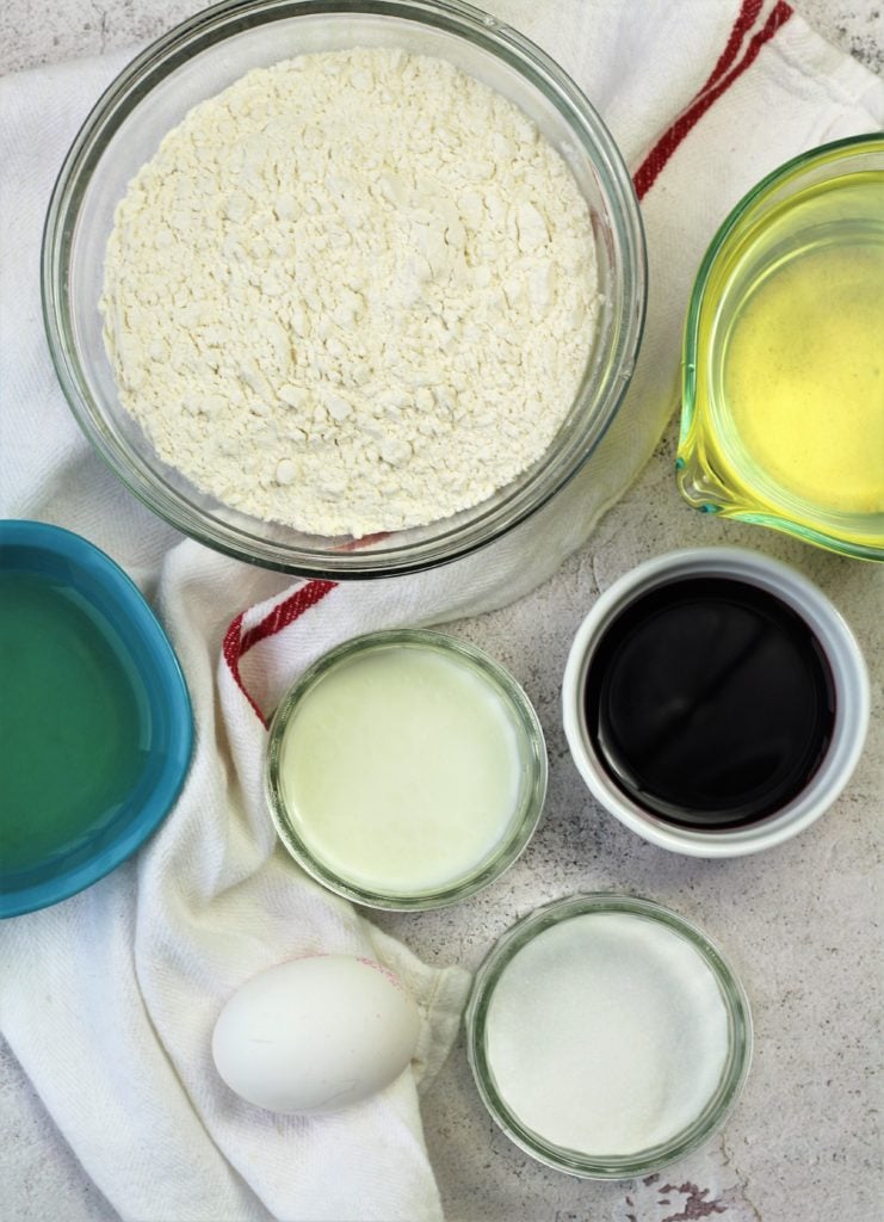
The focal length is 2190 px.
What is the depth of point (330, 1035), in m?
0.612
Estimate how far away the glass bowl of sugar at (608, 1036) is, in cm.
65.0
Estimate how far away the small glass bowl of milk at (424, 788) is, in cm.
64.5
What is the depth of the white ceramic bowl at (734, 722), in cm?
61.7
